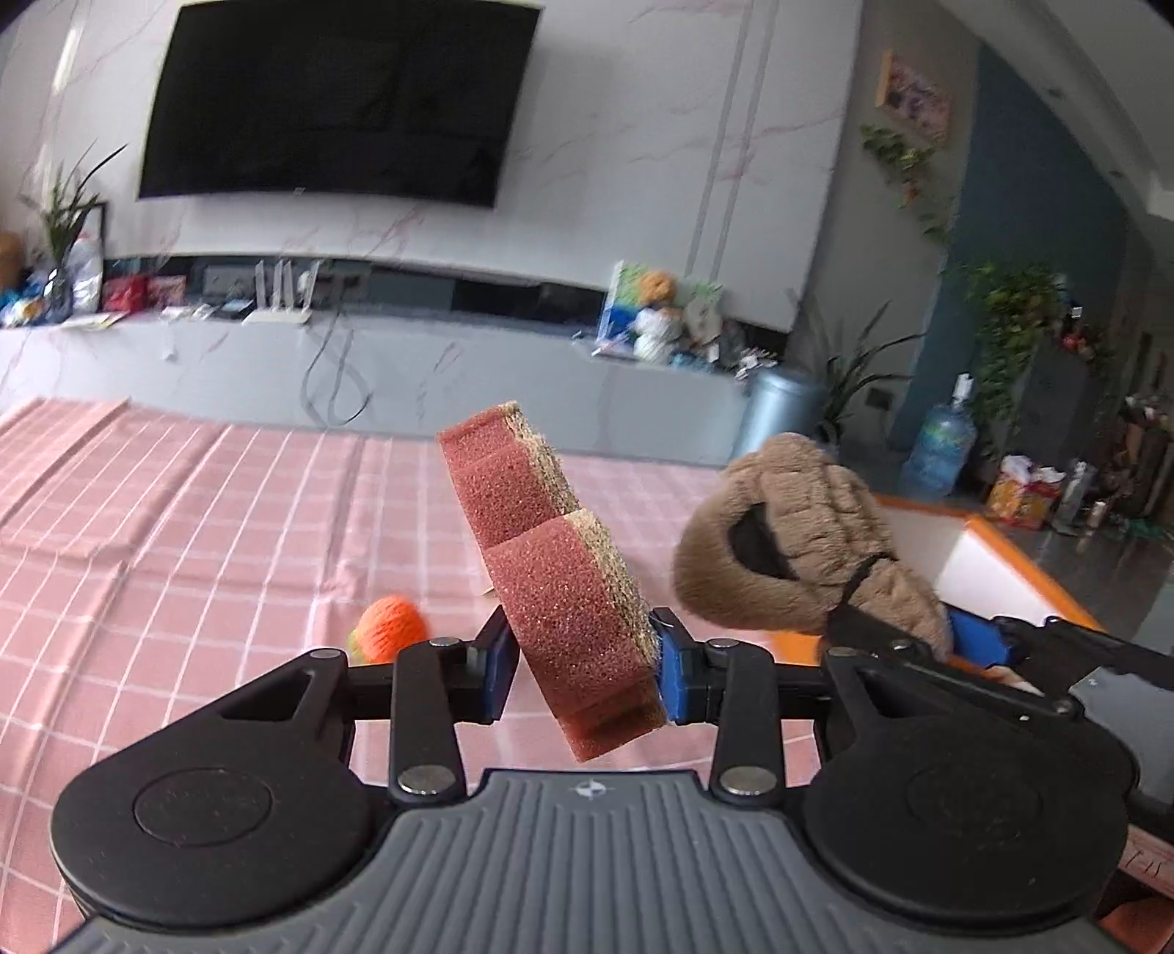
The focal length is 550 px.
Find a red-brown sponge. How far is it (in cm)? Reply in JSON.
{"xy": [547, 557], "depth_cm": 12.8}
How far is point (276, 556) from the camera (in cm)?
37.4
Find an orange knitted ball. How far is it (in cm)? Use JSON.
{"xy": [388, 627], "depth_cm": 28.4}
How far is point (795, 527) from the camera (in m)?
0.216
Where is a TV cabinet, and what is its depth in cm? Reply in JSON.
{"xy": [439, 366], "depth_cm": 151.6}
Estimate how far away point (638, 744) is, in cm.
30.1
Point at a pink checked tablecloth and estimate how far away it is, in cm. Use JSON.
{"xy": [183, 514], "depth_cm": 38.2}
